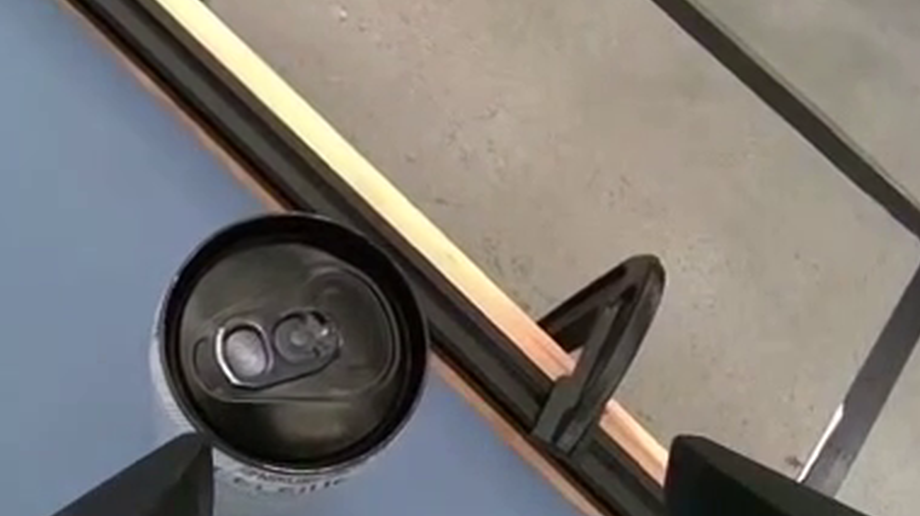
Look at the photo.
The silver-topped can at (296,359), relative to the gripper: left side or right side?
left
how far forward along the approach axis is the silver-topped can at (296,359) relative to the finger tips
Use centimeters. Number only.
4.7
